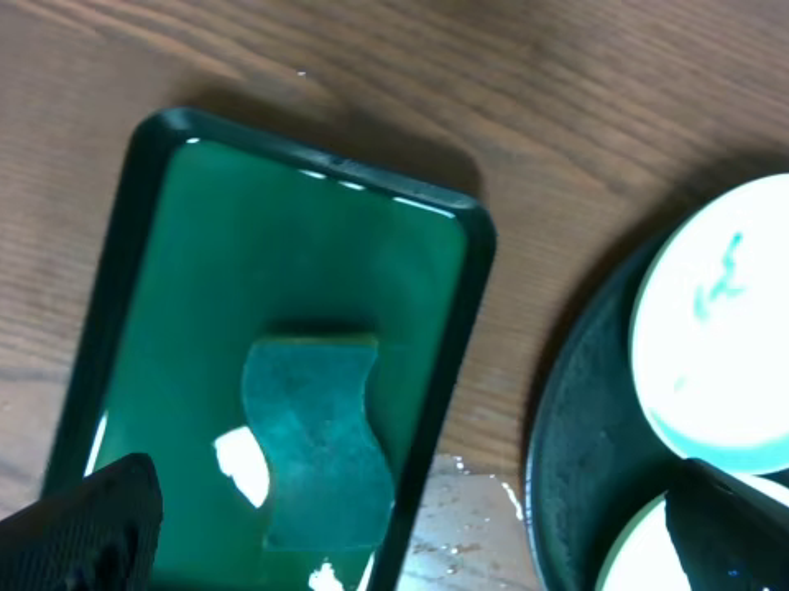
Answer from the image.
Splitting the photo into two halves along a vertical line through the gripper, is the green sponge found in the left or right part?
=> left
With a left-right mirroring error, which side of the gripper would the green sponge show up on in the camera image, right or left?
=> right
